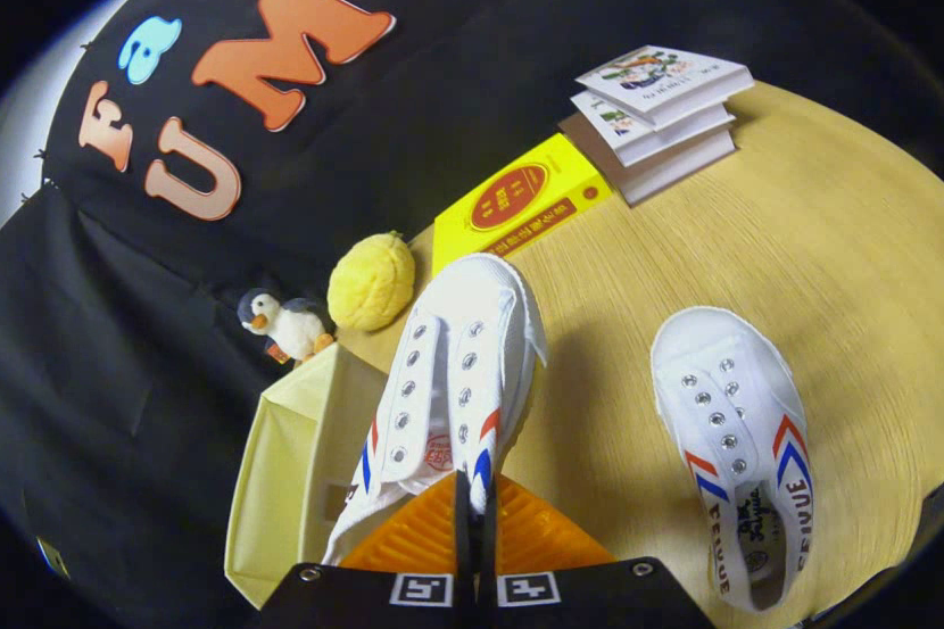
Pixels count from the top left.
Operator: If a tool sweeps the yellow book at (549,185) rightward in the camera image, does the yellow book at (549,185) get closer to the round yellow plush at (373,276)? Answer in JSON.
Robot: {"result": "no"}
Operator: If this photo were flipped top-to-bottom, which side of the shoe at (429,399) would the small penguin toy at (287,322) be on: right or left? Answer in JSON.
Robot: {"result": "left"}
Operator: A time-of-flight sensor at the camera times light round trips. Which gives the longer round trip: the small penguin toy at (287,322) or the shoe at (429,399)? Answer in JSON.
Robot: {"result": "the small penguin toy"}
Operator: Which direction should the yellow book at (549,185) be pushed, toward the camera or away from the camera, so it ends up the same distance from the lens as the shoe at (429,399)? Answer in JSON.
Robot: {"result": "toward the camera"}
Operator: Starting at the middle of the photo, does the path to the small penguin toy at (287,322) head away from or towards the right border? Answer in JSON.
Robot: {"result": "away from"}
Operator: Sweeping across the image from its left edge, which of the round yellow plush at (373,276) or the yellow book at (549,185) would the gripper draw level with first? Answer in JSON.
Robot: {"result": "the round yellow plush"}
